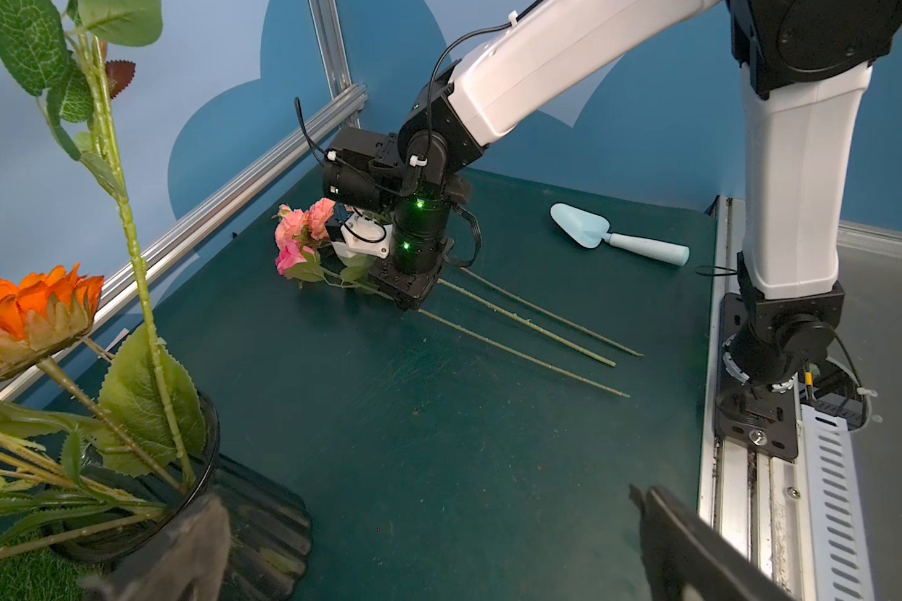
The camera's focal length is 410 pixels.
I can touch the vase with my fingertips by moving 13.0 cm left, 23.0 cm down and 14.9 cm forward.
